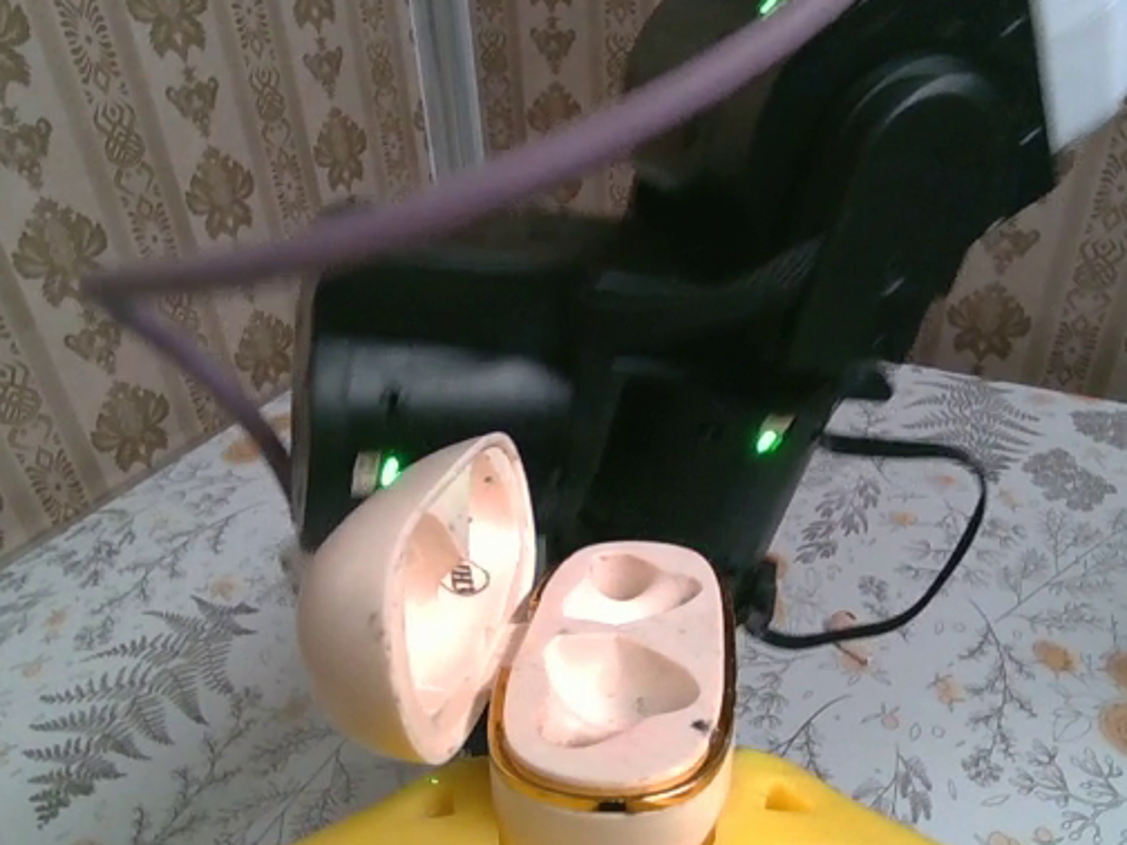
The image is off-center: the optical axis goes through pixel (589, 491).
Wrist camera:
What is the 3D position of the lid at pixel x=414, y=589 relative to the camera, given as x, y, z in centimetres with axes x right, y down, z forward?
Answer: [-1.6, 0.9, 8.3]
